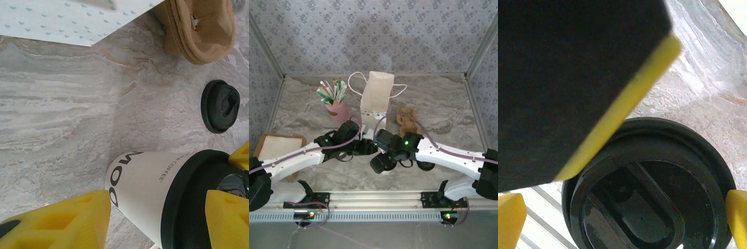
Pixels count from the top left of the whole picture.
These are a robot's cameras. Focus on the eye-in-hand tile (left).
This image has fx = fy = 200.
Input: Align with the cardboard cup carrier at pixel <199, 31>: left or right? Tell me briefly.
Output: The answer is right.
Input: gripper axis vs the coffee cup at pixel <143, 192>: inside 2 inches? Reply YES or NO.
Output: YES
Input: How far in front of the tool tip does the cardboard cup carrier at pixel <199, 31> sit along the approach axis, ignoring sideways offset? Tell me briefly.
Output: The cardboard cup carrier at pixel <199, 31> is 9.3 inches ahead.
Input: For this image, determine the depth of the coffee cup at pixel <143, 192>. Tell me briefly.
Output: 5.9 inches from the camera.
